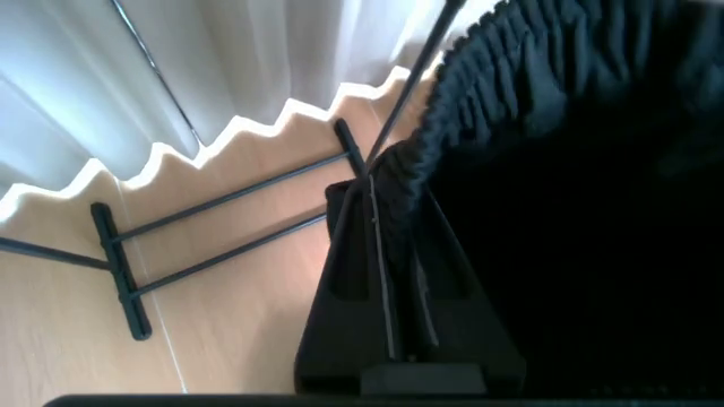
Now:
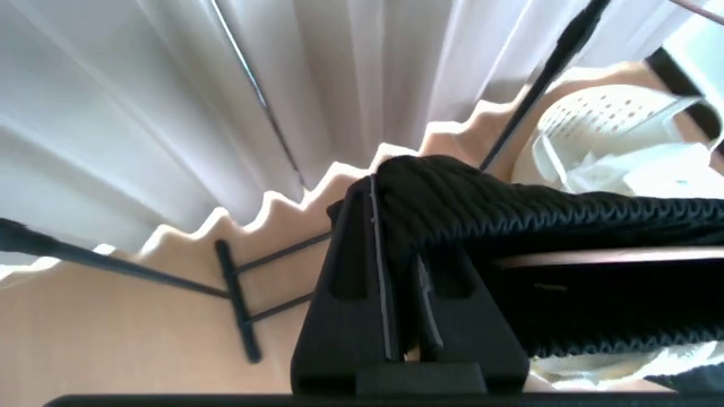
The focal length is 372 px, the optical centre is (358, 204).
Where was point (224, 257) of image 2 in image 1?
[103, 222]
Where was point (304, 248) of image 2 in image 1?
[202, 211]
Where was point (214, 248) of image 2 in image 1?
[89, 211]
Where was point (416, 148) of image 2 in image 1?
[325, 107]
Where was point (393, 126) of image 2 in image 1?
[300, 81]
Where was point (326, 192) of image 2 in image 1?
[227, 150]
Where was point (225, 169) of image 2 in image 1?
[96, 115]
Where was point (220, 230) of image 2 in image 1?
[96, 188]
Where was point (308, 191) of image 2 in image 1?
[204, 146]
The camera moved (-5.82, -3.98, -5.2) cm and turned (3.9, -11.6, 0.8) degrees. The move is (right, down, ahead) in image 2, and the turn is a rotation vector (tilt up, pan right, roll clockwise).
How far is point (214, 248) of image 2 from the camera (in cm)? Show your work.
Match in image 1: (89, 211)
Lens distortion: small
With the camera's turn undone = (89, 211) rotated by (-3.9, 11.6, -0.8) degrees = (190, 237)
Parallax in x = 190 − 214 = -24 px
Pixels from centre = 190 − 358 = -168 px
Depth = (focal length × move right − pixels from centre × move ahead) / parallax = (372 × (-5.82) − (-168) × (-5.2)) / (-24) = (-2165.04 − 873.6) / (-24) = -3038.64 / (-24) = 126.6 cm
